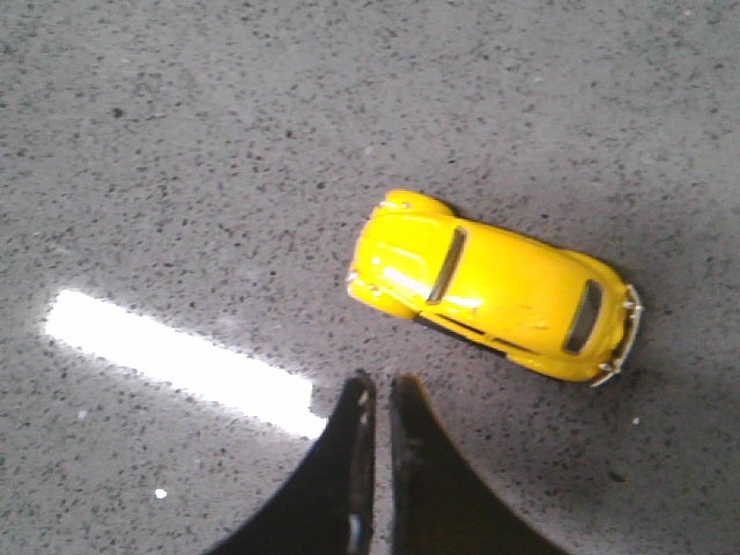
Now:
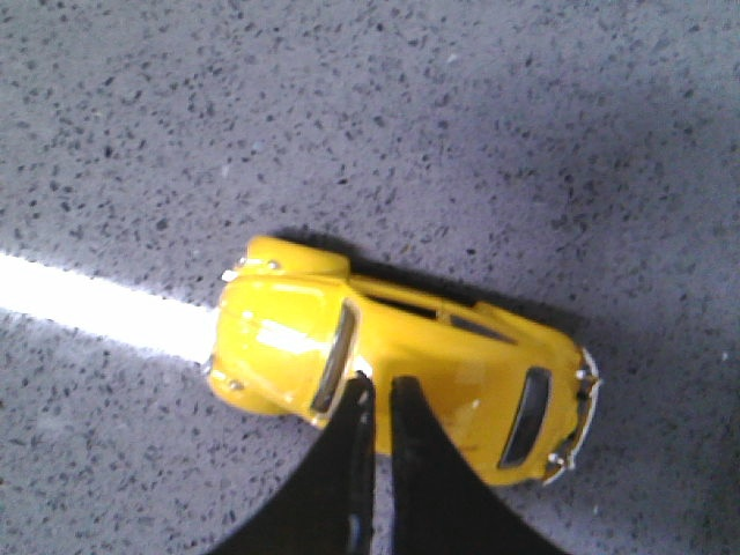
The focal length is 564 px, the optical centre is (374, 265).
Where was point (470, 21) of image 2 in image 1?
[551, 55]
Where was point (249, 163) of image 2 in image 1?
[385, 146]
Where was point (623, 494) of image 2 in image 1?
[659, 410]
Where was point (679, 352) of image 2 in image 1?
[706, 301]
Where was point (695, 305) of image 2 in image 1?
[719, 265]
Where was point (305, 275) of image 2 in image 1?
[427, 213]
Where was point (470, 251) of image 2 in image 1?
[543, 216]
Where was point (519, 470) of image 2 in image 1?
[577, 358]
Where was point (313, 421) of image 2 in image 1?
[426, 315]
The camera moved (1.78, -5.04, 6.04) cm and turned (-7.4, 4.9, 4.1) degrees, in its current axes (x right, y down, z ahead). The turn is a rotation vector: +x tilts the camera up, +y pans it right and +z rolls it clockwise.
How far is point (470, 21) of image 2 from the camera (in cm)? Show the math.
In image 1: (551, 55)
Lens distortion: small
With the camera's turn undone = (551, 55) rotated by (7.4, -4.9, -4.1) degrees = (490, -38)
Disparity in y = -38 - 21 = -59 px
Pixels from centre = -38 - 265 = -303 px
Depth = (focal length * move down - pixels from centre * move ahead) / disparity = (564 * (-5.04) - (-303) * 6.04) / (-59) = (-2842.56 - (-1830.12)) / (-59) = -1012.44 / (-59) = 17.2 cm
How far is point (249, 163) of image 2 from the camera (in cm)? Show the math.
In image 1: (385, 146)
Lens distortion: small
With the camera's turn undone = (385, 146) rotated by (7.4, -4.9, -4.1) degrees = (325, 68)
Disparity in y = 68 - 163 = -95 px
Pixels from centre = 68 - 265 = -197 px
Depth = (focal length * move down - pixels from centre * move ahead) / disparity = (564 * (-5.04) - (-197) * 6.04) / (-95) = (-2842.56 - (-1189.88)) / (-95) = -1652.68 / (-95) = 17.4 cm
